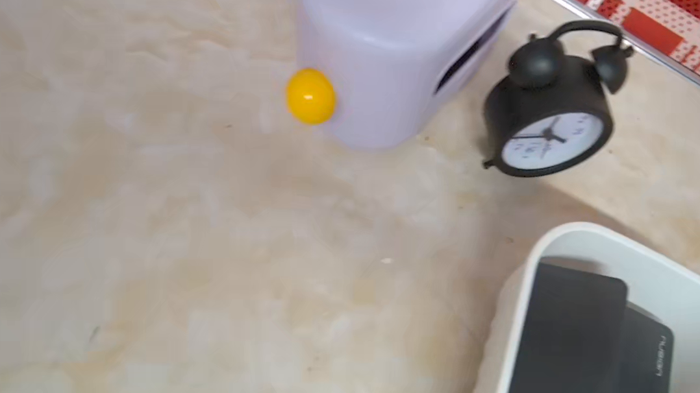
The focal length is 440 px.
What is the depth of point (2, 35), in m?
0.285
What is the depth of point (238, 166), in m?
0.298
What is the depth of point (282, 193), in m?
0.300
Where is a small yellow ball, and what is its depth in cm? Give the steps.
Position in the image: (311, 93)
Endpoints: (286, 96), (334, 96)
Size in the image = 334 - 286 = 48 px
True size ≈ 2.8 cm
Depth = focal length × true size / size in the image = 440 × 2.8 / 48 = 25.7 cm
